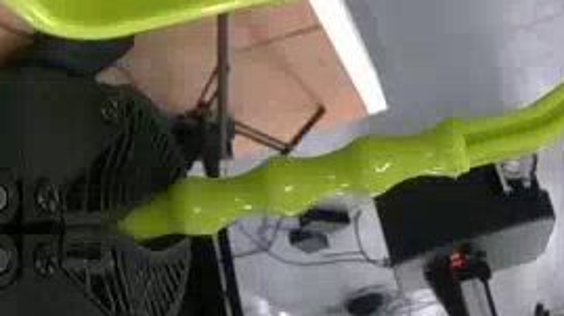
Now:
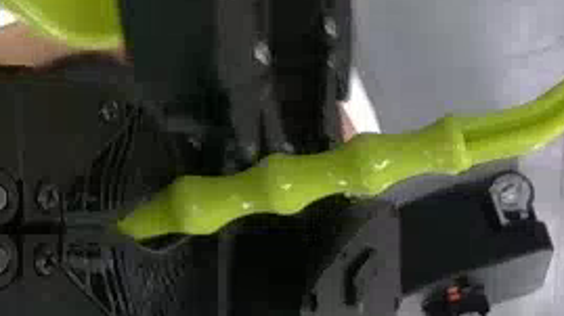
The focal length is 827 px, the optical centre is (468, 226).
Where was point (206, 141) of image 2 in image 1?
moved
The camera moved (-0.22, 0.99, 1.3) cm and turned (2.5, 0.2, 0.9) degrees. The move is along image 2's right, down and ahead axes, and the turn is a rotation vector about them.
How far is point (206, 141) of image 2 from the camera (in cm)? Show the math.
In image 1: it moved, so can't triangulate
Depth ≈ 16.9 cm
